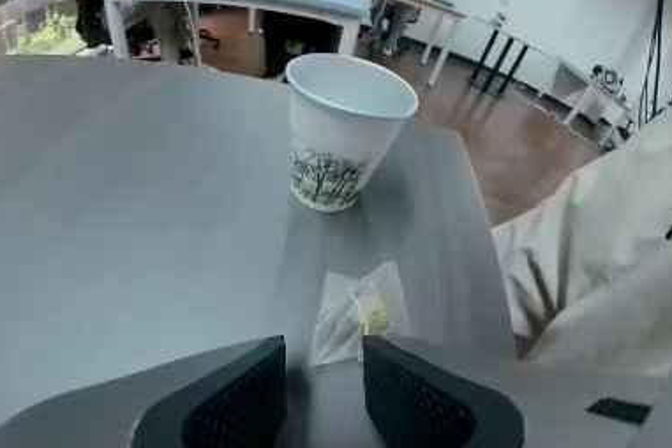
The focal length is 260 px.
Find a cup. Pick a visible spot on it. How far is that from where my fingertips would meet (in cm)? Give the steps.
Where the fingertips would meet: pixel (345, 329), depth ≈ 11.0 cm
Cup: pixel (348, 129), depth ≈ 12.7 cm
Forward = object depth - fingertip depth = 12.7 - 11.0 = 1.7 cm
Right of the fingertips ≈ 0.3 cm
Down from the fingertips ≈ -9.2 cm
Straight-line distance = √(forward² + right² + down²) = √(1.7² + 0.3² + (-9.2)²) = 9.4 cm
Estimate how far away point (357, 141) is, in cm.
13.3
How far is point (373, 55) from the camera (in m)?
2.61
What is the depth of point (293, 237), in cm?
15.9
